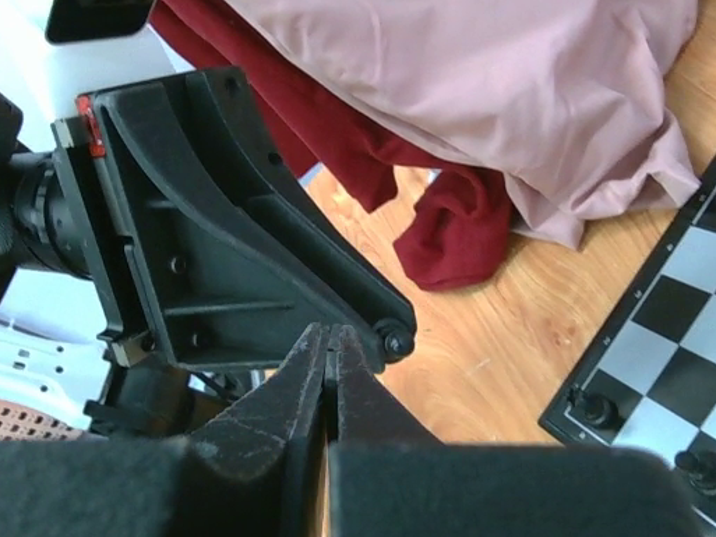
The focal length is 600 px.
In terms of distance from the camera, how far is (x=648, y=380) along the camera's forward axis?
1.032 ft

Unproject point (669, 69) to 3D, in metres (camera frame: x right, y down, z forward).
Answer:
(0.218, -0.140, 0.417)

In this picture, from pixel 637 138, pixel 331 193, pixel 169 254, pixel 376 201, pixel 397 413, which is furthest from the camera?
pixel 331 193

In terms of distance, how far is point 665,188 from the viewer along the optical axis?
0.363 metres

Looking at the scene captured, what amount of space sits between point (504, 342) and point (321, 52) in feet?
0.741

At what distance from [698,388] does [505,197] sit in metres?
0.182

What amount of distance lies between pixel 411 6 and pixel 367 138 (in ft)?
0.298

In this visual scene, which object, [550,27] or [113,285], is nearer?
[113,285]

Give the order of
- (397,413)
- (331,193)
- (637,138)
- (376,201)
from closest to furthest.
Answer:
(397,413), (637,138), (376,201), (331,193)

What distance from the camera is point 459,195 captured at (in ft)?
1.432

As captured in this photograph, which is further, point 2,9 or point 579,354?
point 579,354

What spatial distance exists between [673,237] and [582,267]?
0.067 m

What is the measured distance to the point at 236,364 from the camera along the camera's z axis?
21.4 cm

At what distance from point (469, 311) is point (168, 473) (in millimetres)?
431

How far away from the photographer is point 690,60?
40.6 cm

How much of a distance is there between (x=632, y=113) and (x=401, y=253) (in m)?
0.201

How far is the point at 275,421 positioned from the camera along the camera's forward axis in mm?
86

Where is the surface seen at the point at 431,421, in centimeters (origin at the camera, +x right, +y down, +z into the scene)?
(5.3, 11.0, 43.2)

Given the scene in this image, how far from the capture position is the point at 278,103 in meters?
0.401

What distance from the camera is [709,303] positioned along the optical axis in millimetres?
309

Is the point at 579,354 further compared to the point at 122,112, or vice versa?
the point at 579,354

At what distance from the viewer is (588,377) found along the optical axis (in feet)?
1.118

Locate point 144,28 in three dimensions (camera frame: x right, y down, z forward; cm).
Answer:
(-8.0, -9.0, 22.2)
